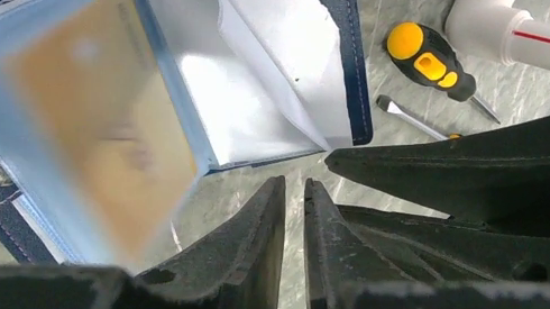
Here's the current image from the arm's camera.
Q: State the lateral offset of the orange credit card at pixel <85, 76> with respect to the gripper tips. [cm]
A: 7 centimeters to the left.
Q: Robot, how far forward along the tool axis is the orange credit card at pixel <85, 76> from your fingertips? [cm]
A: About 4 centimeters.
